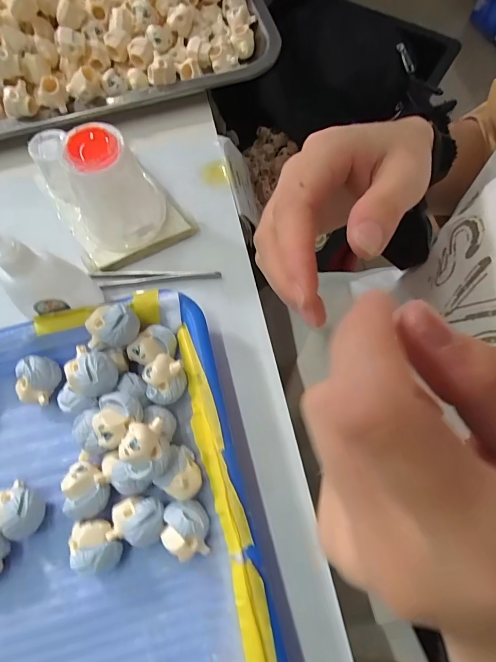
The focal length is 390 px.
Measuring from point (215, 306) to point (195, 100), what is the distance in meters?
0.184

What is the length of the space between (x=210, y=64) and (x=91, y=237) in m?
0.184

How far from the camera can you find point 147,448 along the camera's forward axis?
7.29 inches

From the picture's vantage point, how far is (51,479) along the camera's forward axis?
22.1 centimetres

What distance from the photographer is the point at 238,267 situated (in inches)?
10.80

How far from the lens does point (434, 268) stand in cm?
24.5

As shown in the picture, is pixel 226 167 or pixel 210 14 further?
pixel 210 14

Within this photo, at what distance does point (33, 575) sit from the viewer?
0.205 metres

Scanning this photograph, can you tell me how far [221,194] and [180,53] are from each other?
0.133 meters

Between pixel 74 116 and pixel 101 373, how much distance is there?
0.719 ft

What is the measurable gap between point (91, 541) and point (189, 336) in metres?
0.117

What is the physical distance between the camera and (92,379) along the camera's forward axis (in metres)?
0.204

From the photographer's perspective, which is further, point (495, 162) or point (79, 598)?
point (495, 162)

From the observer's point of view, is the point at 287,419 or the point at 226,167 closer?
the point at 287,419

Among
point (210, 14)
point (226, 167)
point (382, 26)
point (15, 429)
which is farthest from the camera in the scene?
point (382, 26)

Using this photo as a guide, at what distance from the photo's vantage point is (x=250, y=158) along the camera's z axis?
22.92 inches

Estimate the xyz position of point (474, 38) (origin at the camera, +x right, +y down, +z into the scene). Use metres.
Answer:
(0.810, -1.047, 1.386)

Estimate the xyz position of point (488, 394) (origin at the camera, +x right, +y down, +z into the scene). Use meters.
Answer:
(0.056, 0.015, 0.090)

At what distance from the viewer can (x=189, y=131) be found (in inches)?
12.35

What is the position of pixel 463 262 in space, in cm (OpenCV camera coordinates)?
(11.4, -3.6, 20.6)

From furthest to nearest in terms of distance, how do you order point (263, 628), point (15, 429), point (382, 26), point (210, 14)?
point (382, 26) → point (210, 14) → point (15, 429) → point (263, 628)

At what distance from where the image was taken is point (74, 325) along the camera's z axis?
0.229 metres

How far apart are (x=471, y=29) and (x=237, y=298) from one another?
1.726 metres
